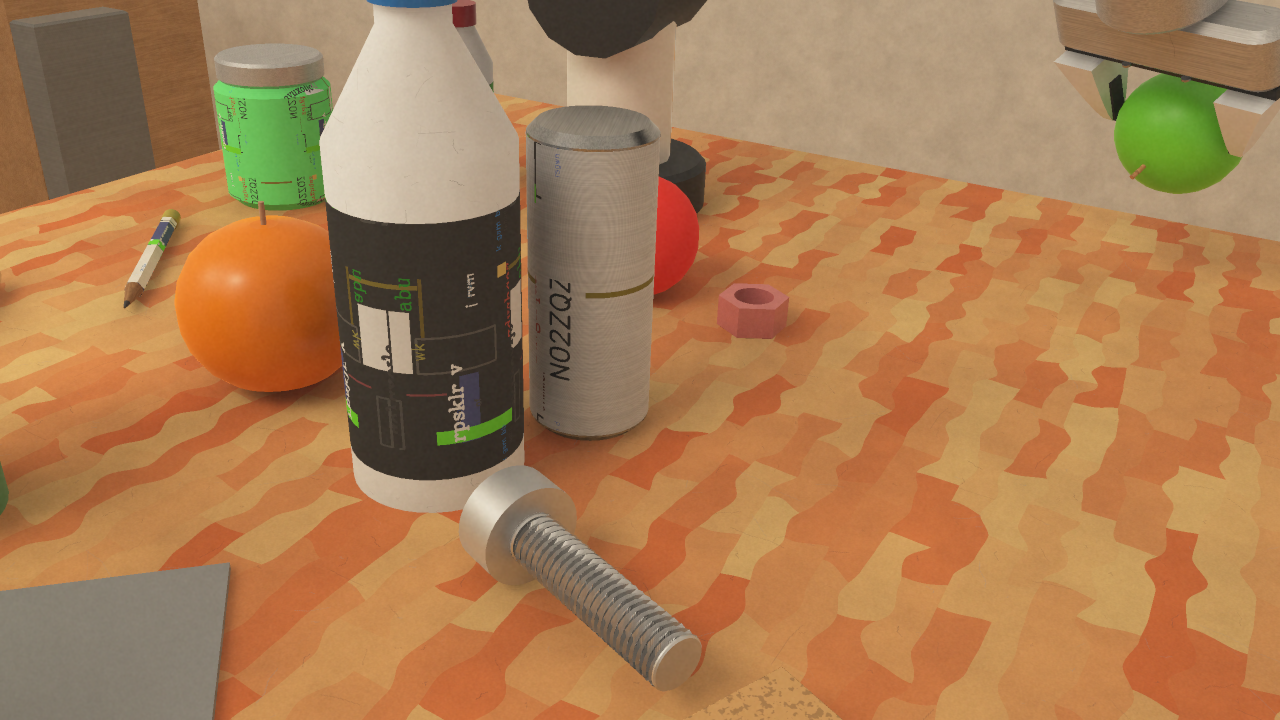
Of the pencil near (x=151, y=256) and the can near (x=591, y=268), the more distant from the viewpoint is the pencil.
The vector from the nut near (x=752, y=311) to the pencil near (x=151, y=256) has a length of 33.7 cm.
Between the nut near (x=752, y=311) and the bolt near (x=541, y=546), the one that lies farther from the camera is the nut.
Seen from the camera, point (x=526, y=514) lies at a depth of 37.0 cm.
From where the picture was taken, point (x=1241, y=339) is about 58.2 cm away.
